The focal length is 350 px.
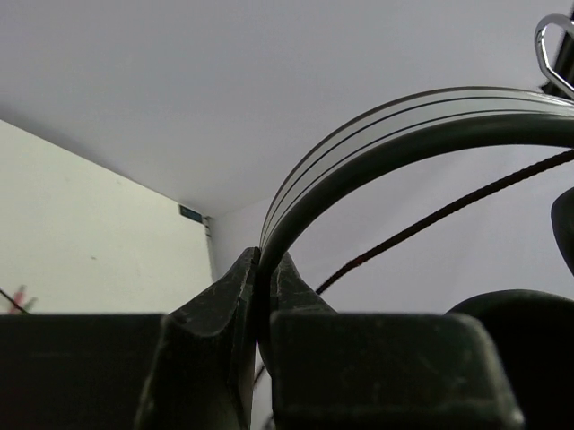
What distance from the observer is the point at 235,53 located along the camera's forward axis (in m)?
0.59

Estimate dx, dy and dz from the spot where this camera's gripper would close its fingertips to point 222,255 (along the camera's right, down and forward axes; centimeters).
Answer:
(-17.4, 10.0, 95.2)

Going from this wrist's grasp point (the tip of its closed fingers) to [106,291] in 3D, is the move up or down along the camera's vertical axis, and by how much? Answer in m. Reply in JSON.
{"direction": "down", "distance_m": 0.123}

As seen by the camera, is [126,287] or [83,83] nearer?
[83,83]

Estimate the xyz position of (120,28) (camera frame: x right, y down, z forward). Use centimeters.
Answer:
(-23.4, -27.9, 51.0)

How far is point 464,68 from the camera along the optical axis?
746 mm

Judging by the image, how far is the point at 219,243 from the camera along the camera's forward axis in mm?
1121

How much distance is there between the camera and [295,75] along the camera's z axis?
66.8cm

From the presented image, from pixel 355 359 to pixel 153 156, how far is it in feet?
2.72

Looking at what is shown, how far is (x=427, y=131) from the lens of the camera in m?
0.09

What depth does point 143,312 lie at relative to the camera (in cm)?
73.4

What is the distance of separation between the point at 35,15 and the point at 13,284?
1.260 feet

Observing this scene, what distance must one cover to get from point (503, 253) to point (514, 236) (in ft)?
0.15

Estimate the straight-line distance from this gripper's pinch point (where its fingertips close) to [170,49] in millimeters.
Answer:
530

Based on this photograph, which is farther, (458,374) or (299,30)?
(299,30)

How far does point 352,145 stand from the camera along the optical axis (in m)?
0.10

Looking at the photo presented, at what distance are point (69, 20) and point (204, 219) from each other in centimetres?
68.7

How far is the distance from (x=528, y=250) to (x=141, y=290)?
33.25 inches

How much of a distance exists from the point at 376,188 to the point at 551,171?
1.281 feet

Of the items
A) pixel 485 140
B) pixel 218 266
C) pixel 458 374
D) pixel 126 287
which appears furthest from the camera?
pixel 218 266

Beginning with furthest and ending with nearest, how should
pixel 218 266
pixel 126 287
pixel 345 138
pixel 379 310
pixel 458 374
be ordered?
pixel 218 266 > pixel 379 310 > pixel 126 287 > pixel 345 138 > pixel 458 374

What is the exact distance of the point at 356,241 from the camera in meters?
0.94

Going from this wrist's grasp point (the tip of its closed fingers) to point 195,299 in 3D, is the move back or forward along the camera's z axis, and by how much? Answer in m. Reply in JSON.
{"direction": "back", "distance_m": 0.057}

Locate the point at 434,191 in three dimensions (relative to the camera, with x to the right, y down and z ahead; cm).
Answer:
(39.0, -6.9, 88.7)

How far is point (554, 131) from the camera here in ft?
0.28

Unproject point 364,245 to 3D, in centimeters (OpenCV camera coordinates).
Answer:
(22.3, 7.3, 93.1)

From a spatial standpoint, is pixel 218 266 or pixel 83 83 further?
pixel 218 266
